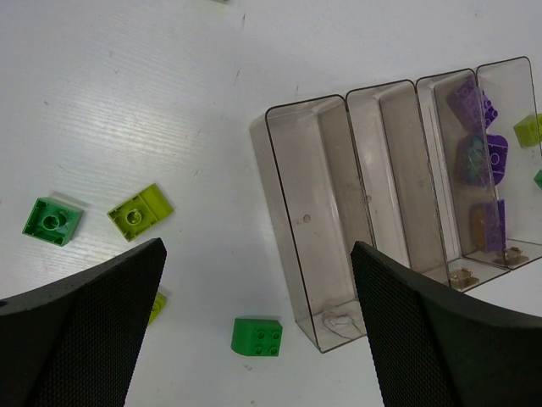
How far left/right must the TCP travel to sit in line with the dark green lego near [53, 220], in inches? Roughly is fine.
Looks like 7 in to the left.

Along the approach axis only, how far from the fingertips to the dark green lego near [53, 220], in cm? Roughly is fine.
The dark green lego near [53, 220]: 9 cm.

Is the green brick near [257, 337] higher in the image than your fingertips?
No.

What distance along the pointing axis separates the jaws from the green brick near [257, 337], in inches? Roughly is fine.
1 in ahead.

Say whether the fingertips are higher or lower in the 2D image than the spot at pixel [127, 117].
The fingertips are lower in the 2D image.

